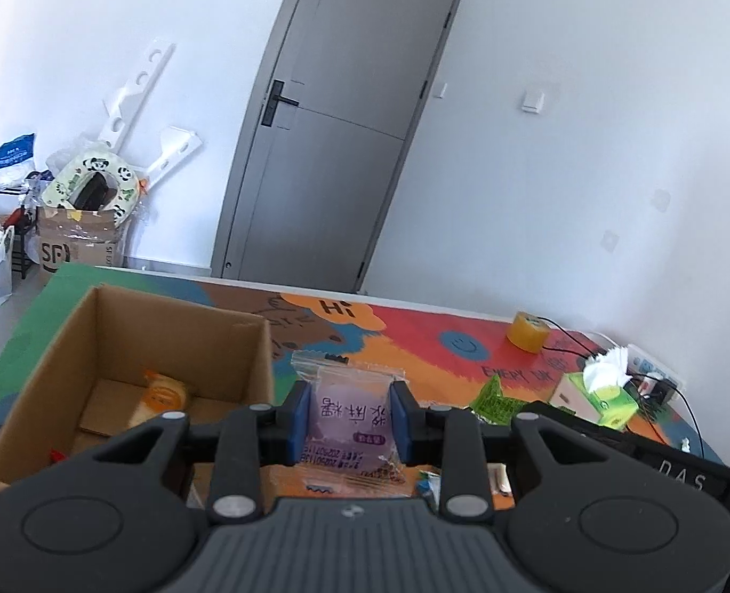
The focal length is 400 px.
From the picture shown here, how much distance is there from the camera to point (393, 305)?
0.668 meters

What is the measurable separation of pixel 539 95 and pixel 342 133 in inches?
37.96

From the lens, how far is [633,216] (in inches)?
33.39

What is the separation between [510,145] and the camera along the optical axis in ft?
4.235

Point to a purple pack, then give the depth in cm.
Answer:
(350,420), 13.1 cm

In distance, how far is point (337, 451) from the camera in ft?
0.425

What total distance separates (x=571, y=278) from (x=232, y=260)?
1536 mm

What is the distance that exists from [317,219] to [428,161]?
625 millimetres

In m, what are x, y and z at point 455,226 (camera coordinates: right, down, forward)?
(0.361, -0.278, 1.537)

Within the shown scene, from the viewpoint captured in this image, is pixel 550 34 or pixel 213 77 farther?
pixel 213 77

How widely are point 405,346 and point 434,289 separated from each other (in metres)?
1.088

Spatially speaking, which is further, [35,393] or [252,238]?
[252,238]

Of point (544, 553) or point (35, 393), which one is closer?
point (544, 553)

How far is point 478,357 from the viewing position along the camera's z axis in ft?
1.950

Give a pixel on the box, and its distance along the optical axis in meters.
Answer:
[62,356], 0.203 meters

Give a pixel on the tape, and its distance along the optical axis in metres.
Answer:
(529,330), 0.676 metres

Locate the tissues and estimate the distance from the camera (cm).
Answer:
(604, 392), 46.7 cm

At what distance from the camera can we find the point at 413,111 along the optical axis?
1858 mm

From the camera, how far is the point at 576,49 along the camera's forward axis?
3.257 ft

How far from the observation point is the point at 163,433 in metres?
0.080

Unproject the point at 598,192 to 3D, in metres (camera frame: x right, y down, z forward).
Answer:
(0.658, -0.291, 0.951)

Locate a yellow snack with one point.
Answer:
(163, 401)
